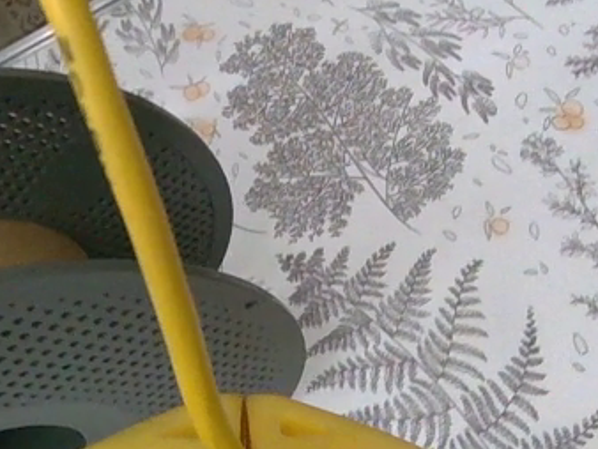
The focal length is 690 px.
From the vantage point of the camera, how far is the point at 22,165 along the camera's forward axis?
0.602 ft

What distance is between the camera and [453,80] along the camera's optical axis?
35.8cm

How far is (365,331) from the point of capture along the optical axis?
0.30 m

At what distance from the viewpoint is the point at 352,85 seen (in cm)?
36.9

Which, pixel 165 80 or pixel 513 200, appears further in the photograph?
pixel 165 80

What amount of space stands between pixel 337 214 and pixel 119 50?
18.8 cm

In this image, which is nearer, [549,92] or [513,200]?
[513,200]

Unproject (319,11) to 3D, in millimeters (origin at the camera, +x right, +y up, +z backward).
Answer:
(12, 125, -400)

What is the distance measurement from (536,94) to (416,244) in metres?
0.10

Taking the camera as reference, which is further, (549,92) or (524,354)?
(549,92)

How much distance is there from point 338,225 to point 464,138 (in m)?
0.07

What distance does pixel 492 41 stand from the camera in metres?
0.36

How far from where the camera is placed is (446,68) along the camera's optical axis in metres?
0.36

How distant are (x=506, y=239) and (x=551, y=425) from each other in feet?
0.26

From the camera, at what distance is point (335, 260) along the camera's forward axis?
1.062 ft

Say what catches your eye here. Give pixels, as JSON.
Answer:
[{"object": "thin yellow cord", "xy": [107, 131]}]

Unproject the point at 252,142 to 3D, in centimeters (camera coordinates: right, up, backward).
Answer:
(-2.5, 4.4, -36.5)

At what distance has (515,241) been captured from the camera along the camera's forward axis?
311mm
